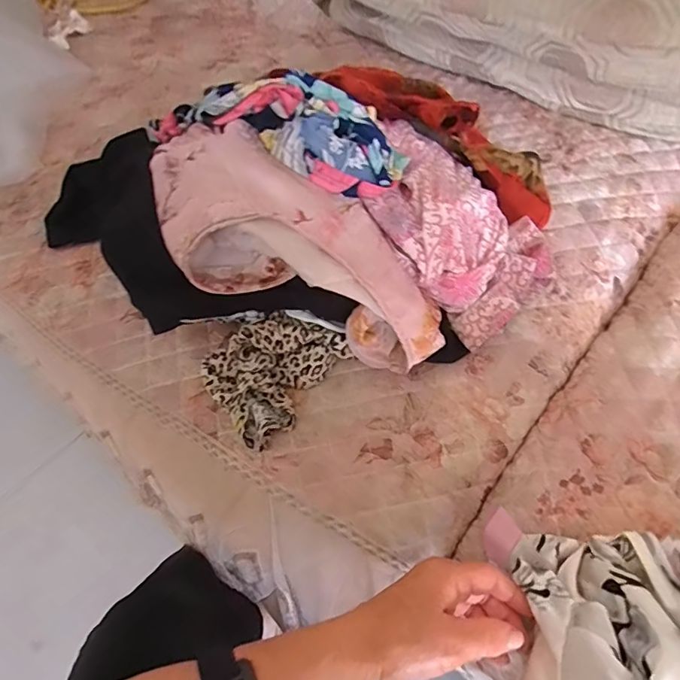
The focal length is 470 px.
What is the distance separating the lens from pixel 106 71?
82.5 cm

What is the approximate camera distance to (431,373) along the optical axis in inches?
18.43

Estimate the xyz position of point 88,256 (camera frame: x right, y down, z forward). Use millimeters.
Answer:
(-315, -104, 584)

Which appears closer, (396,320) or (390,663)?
(390,663)

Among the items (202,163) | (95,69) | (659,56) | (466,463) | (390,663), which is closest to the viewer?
(390,663)

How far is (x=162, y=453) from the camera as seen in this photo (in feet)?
1.538

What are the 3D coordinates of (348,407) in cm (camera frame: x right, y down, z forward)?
(0.8, 6.5, 45.2)

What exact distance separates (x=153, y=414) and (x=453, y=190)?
370mm

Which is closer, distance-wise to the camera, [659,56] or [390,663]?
[390,663]

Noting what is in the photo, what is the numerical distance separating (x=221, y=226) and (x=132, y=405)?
235 millimetres

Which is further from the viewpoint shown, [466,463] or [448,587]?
[466,463]

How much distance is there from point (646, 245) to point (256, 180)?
0.501 meters

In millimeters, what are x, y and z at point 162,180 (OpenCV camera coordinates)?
(-151, -135, 395)

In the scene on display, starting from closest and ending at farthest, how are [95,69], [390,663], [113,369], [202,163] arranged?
[390,663], [202,163], [113,369], [95,69]

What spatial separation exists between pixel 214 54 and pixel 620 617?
3.177 ft

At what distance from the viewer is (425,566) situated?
0.320 metres

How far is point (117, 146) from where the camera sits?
608 millimetres

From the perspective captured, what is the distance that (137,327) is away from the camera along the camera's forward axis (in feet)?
1.688

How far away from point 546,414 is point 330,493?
0.767 feet

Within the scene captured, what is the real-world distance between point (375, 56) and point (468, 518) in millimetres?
785

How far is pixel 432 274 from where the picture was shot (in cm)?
42.5

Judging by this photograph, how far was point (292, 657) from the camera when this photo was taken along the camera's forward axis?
28.4cm

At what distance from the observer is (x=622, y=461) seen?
422mm
